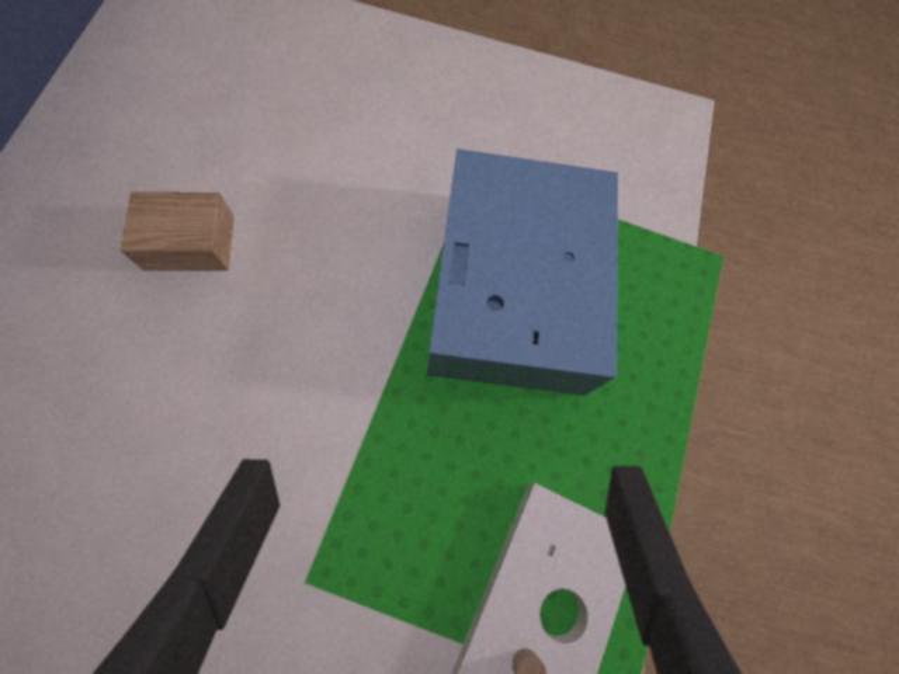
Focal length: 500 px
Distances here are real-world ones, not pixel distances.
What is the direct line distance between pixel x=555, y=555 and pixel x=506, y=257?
approx. 24 cm
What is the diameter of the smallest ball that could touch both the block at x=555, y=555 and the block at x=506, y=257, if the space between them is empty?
approx. 8 cm
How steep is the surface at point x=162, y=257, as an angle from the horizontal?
approx. 89°
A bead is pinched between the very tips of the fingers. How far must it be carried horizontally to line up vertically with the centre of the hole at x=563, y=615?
approx. 14 cm
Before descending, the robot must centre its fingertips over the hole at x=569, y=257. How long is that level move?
approx. 23 cm
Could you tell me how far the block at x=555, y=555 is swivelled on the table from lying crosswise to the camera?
approx. 64°
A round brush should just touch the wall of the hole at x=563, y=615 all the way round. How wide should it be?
approx. 4 cm
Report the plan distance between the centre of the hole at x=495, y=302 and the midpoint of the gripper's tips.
approx. 16 cm
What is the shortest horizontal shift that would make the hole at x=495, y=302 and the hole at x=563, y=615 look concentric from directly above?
approx. 24 cm
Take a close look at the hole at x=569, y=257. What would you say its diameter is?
approx. 1 cm
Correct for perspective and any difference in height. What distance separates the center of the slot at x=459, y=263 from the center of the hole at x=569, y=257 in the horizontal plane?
approx. 9 cm
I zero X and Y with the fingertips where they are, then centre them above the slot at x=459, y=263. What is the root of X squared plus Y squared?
approx. 18 cm
